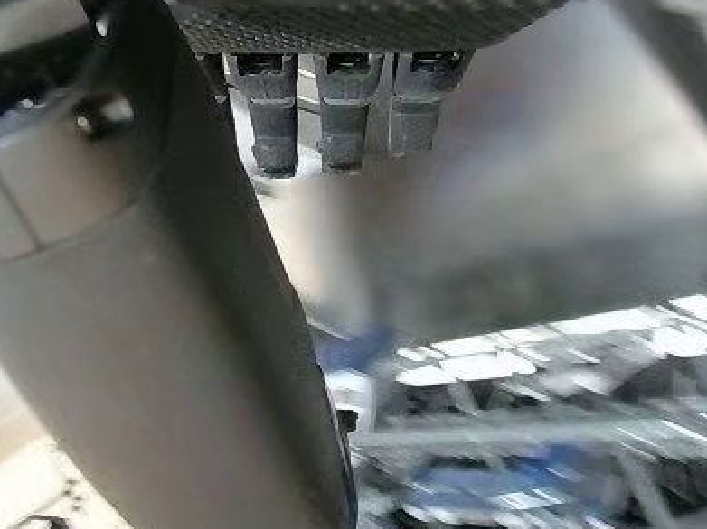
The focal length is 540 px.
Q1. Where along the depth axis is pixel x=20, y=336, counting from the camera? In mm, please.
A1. It's roughly 60 millimetres from the lens.

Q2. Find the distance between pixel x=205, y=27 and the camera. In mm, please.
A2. 74 millimetres or so.

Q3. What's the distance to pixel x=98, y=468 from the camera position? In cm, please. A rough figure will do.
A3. It's roughly 8 centimetres from the lens.

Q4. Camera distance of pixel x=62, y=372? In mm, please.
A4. Looks like 63 millimetres.

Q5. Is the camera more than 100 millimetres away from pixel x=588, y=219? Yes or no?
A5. Yes.

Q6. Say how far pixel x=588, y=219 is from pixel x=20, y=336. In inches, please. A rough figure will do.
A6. It's about 11 inches.

